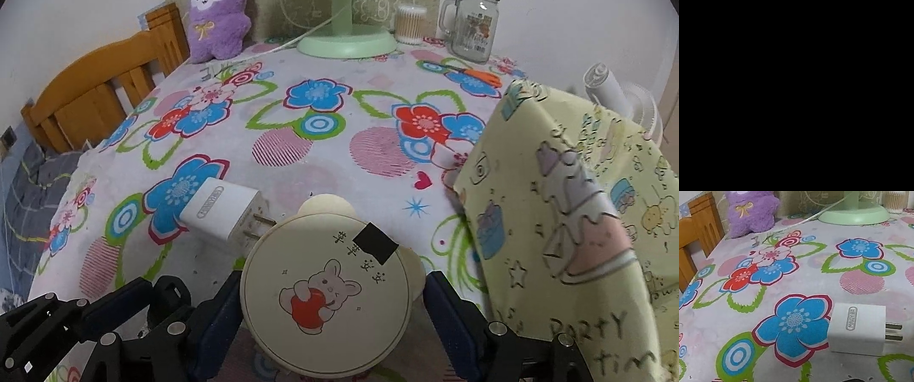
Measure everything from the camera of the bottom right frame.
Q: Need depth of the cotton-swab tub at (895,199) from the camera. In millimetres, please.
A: The cotton-swab tub at (895,199) sits about 450 millimetres away.
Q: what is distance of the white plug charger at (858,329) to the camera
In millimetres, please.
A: About 143 millimetres.
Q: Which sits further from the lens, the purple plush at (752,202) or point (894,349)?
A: I think the purple plush at (752,202).
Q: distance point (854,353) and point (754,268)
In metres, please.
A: Around 0.221 metres, point to point.
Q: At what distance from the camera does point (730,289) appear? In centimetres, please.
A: The depth is 28.3 centimetres.
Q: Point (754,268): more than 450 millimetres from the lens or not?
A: no
